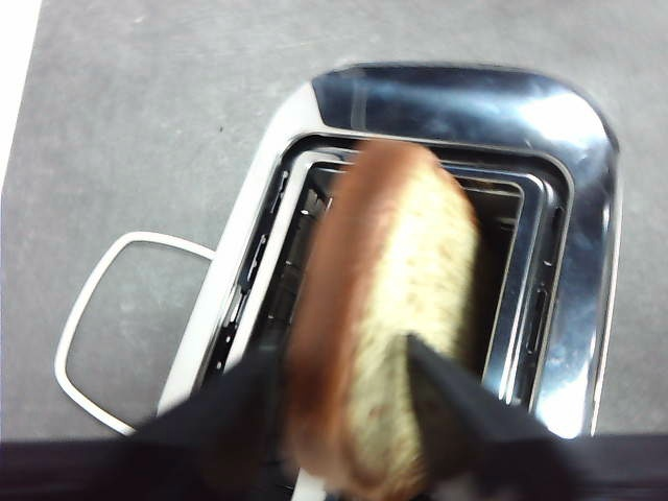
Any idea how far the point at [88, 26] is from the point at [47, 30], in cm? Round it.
7 centimeters
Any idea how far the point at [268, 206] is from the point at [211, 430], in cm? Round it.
14 centimeters
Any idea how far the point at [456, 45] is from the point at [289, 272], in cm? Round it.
31 centimeters
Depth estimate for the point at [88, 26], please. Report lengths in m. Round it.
0.60 meters
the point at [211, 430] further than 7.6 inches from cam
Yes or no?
no
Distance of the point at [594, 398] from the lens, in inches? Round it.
6 inches
